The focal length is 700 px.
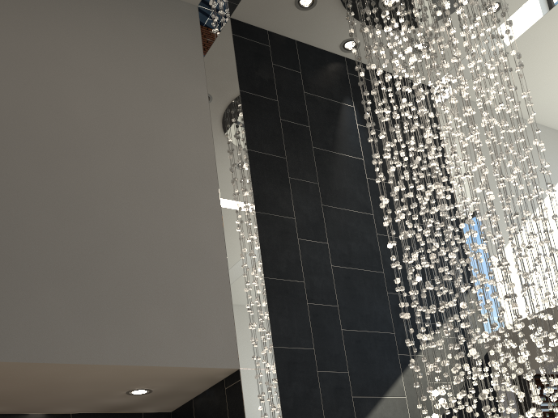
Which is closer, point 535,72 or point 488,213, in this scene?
point 488,213

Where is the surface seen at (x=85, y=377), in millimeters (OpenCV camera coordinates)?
(-1282, 1104, 4572)

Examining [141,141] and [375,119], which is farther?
[375,119]

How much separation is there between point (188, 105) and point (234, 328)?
1.84 meters

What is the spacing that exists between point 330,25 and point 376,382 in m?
3.24

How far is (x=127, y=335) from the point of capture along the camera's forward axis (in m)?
4.56

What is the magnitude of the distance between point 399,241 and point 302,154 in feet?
3.78

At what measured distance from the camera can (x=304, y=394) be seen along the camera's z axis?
5.02 m

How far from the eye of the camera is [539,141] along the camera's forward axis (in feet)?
16.7

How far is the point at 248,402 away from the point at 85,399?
126 centimetres

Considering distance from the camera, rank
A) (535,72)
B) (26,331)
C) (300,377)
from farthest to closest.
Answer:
(535,72), (300,377), (26,331)

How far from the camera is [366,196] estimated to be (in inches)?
250

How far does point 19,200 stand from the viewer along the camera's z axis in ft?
15.3

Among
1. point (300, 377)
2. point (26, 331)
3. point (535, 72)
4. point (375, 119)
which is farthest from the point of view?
point (535, 72)

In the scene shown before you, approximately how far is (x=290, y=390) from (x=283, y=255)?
1.11 m

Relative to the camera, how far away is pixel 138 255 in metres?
4.90

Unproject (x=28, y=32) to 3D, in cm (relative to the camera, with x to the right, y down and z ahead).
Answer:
(-172, -117, 532)

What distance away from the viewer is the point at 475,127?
508 centimetres

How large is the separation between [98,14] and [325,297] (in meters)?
2.71

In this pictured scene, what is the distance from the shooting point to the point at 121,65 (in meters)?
5.60

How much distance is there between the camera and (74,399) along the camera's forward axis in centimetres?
505

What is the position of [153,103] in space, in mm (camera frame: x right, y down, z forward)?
(-932, -760, 5599)

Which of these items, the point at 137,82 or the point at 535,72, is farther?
the point at 535,72
